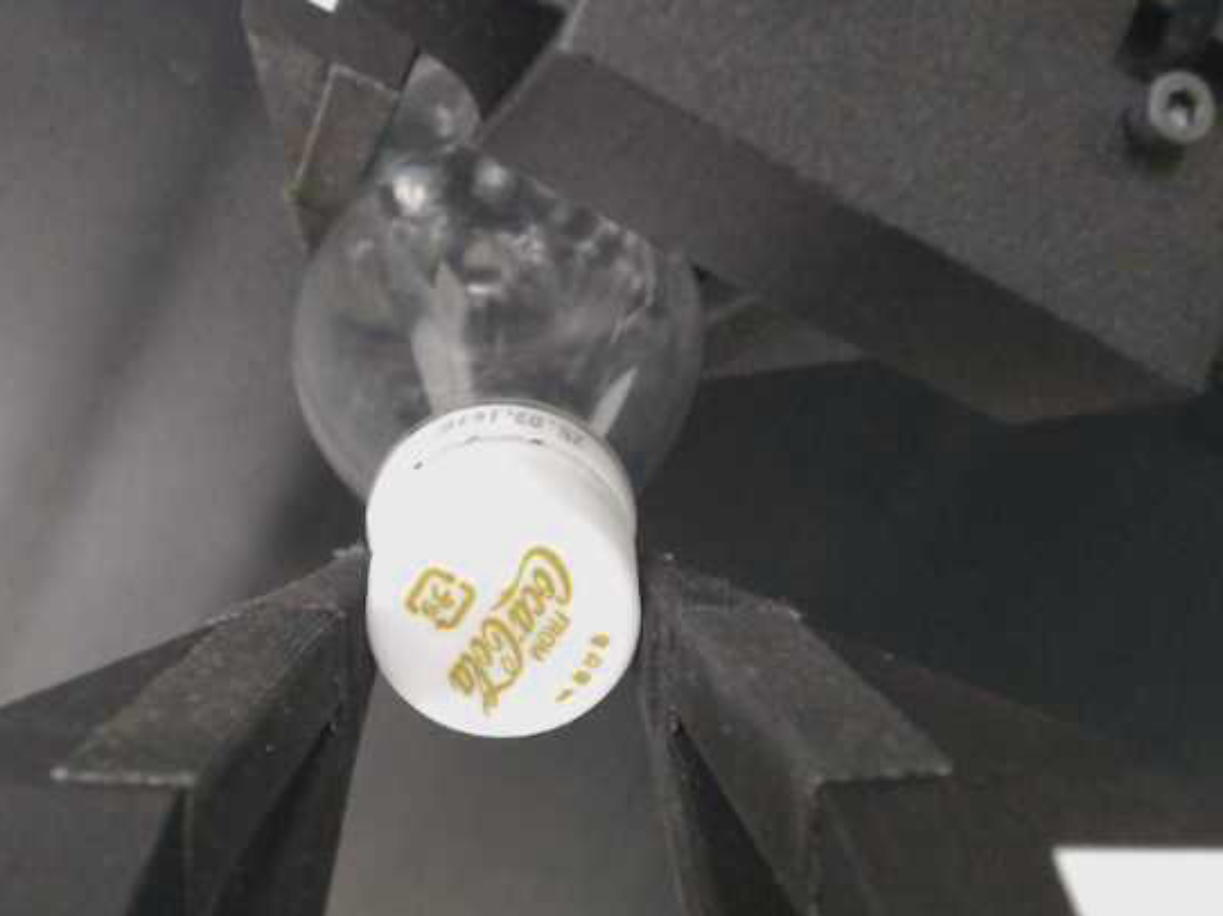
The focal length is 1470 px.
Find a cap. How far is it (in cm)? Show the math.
Location: (504, 596)
Opposite edges: (504, 404), (504, 736)
Apparent size = 736 - 404 = 332 px
Physical size ≈ 3.7 cm
Distance from the camera = focal length * physical size / apparent size = 1470 * 3.7 / 332 = 16.4 cm
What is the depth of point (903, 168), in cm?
10.4
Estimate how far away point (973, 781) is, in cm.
8.8
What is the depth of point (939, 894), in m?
0.078
